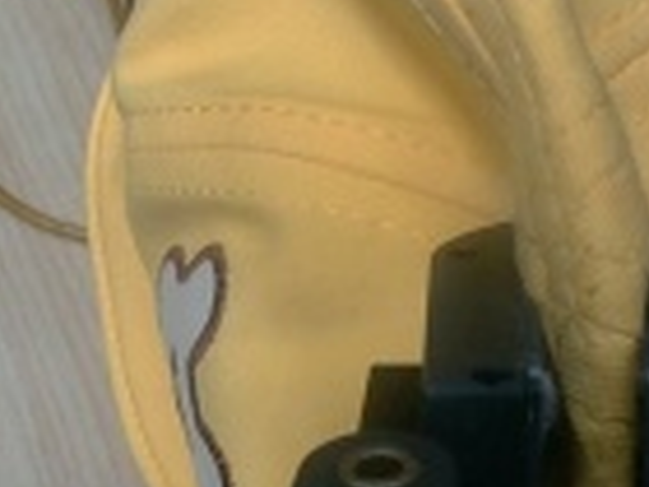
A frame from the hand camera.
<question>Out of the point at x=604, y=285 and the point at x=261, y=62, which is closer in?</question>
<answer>The point at x=604, y=285</answer>
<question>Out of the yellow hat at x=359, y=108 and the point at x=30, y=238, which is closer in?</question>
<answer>The yellow hat at x=359, y=108</answer>
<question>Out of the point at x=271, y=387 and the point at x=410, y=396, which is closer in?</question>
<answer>The point at x=410, y=396</answer>
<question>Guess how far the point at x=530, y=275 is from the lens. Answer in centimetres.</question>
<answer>9.5 cm</answer>
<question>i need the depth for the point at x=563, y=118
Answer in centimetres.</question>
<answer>9.1 cm</answer>
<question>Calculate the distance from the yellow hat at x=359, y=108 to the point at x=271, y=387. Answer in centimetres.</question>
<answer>3.7 cm</answer>
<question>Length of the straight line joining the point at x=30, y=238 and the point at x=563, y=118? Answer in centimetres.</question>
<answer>35.2 cm</answer>
